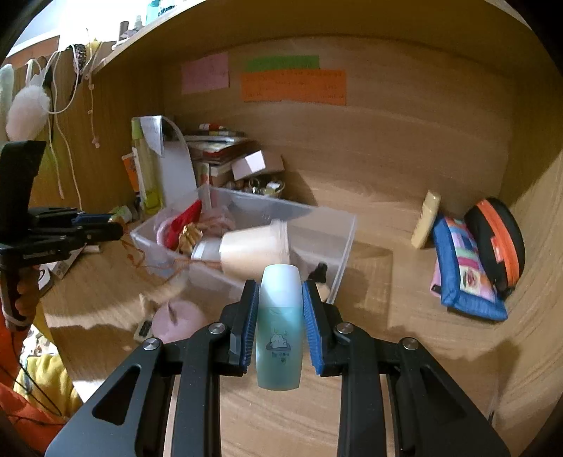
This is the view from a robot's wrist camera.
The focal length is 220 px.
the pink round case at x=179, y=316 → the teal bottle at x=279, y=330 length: 13.8 centimeters
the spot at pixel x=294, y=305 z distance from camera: 10.4 centimeters
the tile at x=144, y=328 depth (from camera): 19.4 centimeters
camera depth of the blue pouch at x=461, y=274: 19.1 centimeters
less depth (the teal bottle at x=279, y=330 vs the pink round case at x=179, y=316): the teal bottle
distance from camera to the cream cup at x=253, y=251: 19.8 centimeters
